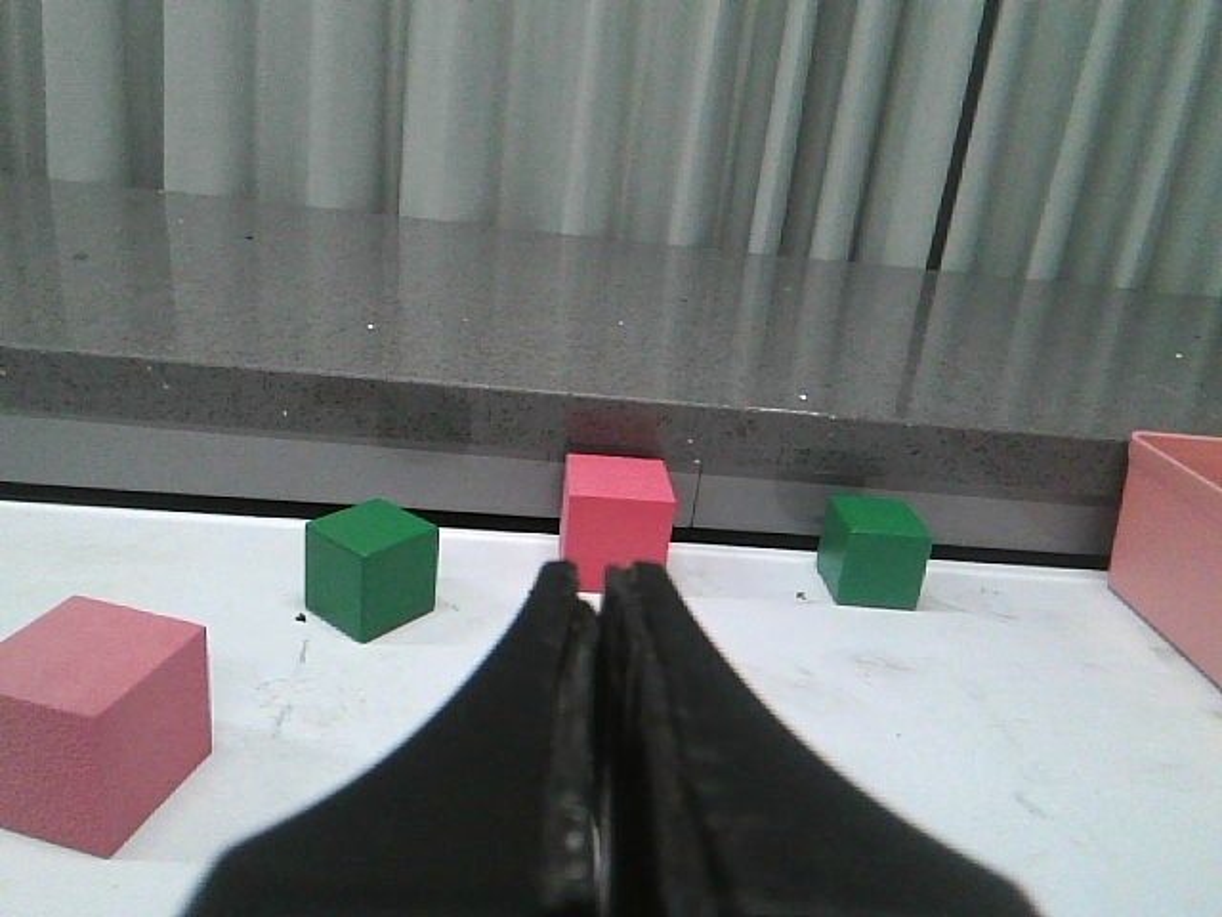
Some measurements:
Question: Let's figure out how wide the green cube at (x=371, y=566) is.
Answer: 6.4 cm.

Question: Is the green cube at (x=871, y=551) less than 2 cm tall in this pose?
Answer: No.

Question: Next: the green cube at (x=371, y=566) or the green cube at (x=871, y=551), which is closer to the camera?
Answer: The green cube at (x=371, y=566).

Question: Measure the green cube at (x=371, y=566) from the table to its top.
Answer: 5.0 cm.

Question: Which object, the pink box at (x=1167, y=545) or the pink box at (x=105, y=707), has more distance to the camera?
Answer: The pink box at (x=1167, y=545).

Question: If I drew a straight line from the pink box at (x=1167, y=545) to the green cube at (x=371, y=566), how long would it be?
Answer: 44.7 cm.

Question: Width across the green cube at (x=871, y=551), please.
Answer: 6.3 cm.

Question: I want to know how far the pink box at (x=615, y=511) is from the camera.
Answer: 51.5 cm.

